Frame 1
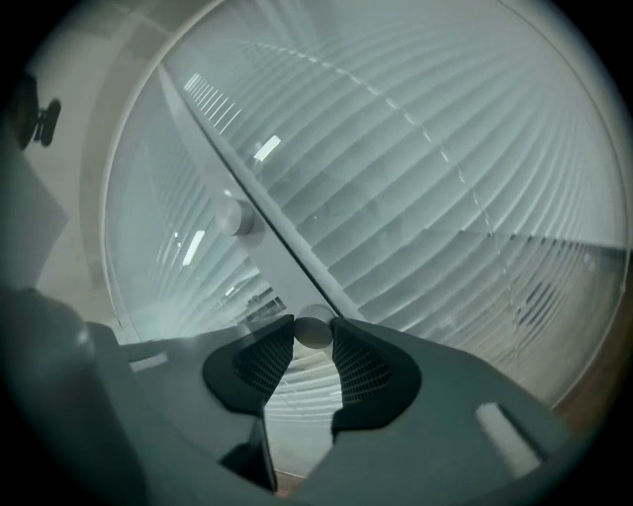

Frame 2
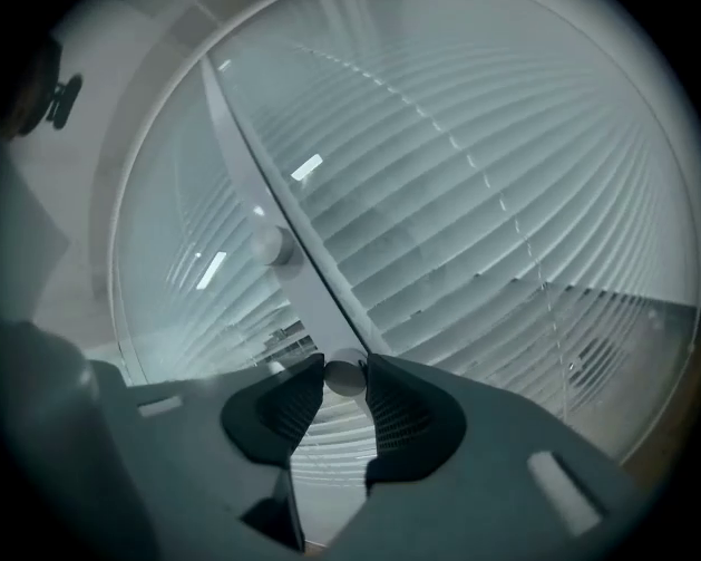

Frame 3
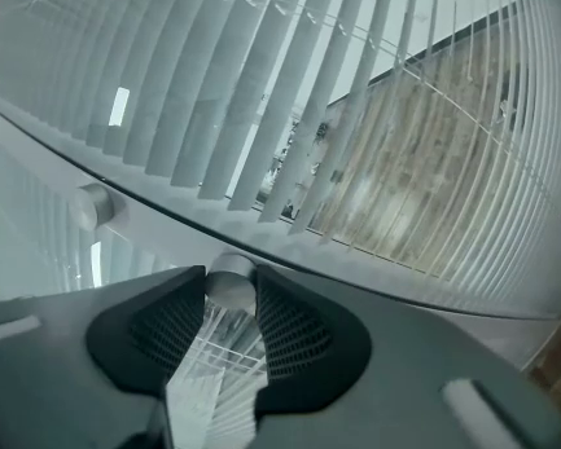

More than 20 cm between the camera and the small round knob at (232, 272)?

nope

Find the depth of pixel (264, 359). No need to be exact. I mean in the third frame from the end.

roughly 7 cm

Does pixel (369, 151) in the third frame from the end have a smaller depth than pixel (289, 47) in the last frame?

nope

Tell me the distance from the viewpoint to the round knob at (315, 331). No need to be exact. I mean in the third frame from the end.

roughly 11 cm

